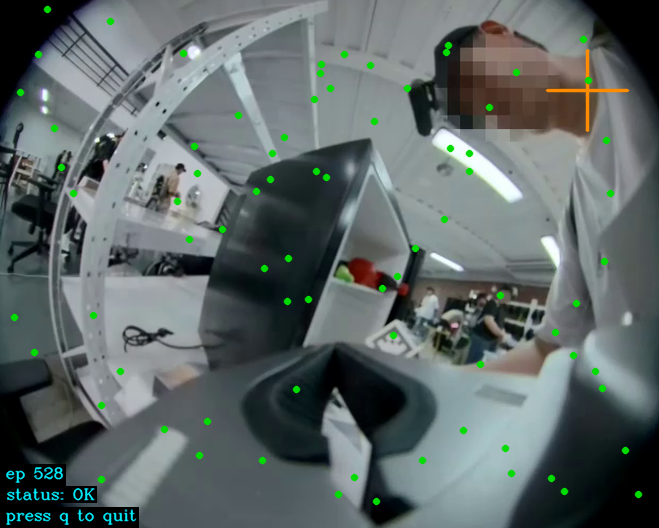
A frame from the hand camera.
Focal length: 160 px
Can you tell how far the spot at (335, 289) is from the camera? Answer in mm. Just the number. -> 580
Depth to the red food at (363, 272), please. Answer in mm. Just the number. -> 395
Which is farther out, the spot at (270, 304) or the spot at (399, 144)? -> spot at (399, 144)
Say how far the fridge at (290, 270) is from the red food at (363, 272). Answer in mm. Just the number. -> 250
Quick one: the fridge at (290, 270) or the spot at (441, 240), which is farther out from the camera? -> spot at (441, 240)
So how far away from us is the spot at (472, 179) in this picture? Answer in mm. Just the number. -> 1566
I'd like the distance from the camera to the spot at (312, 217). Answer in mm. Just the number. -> 183
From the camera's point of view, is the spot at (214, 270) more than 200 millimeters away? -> yes
